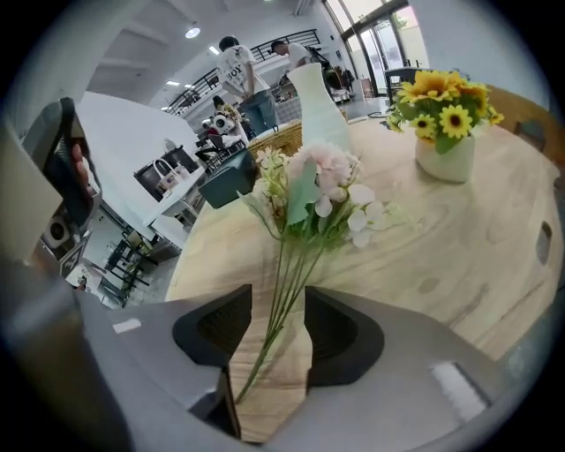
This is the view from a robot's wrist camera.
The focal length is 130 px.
Question: Depth of the surface at (330, 139) from the viewer? In centimeters, please. No need to be exact.
Answer: 21 cm

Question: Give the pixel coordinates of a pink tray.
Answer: not found

Question: Find any stems. Give the pixel, then the depth in centimeters.
Answer: (274, 305), 15 cm

Question: Tell me how far it is between the surface at (380, 236) and the surface at (192, 143). In centimeters, please. No need to be exact.
Answer: 517 cm

